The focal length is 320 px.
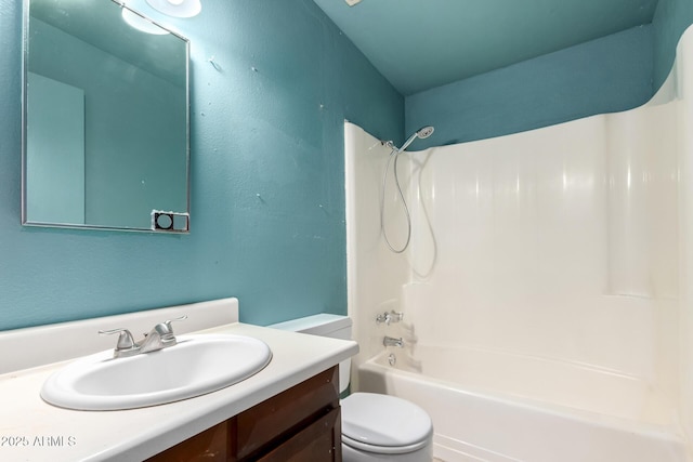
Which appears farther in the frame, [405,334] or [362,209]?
[405,334]

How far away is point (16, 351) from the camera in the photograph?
0.72m

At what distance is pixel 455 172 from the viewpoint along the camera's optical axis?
2.42 meters

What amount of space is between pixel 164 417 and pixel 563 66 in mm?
2818

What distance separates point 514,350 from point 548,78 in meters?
1.87

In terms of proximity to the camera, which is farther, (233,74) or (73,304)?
(233,74)

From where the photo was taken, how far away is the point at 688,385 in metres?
1.18

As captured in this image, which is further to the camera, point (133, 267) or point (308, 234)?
point (308, 234)

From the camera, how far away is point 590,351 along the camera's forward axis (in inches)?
75.4

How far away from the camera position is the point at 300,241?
158 cm

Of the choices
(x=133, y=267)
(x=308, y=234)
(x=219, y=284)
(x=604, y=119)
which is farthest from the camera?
(x=604, y=119)

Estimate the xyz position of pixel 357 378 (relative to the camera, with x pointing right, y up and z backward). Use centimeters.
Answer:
(7, -85, -186)

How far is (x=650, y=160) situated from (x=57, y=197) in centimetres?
259

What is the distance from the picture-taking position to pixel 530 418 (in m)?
1.42

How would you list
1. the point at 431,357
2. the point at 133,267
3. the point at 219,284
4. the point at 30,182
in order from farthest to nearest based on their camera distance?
the point at 431,357, the point at 219,284, the point at 133,267, the point at 30,182

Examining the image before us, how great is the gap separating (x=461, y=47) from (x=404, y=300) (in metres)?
1.80

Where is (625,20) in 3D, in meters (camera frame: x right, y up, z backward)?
(1.64, 1.24, -1.90)

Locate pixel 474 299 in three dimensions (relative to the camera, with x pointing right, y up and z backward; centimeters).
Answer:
(91, -49, -230)

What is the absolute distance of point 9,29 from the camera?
0.77 m

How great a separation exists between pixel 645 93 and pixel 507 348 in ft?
5.90

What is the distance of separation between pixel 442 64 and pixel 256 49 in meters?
1.50

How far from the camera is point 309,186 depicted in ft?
5.41

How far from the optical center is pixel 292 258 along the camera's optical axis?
1537 mm
